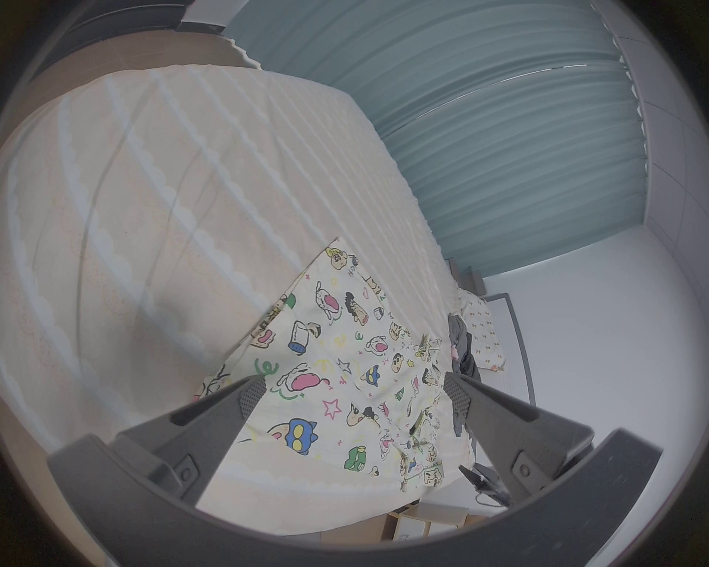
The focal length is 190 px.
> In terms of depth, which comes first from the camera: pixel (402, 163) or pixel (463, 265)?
Pixel (402, 163)
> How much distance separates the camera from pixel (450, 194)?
1.31 m
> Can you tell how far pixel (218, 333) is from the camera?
0.15 m
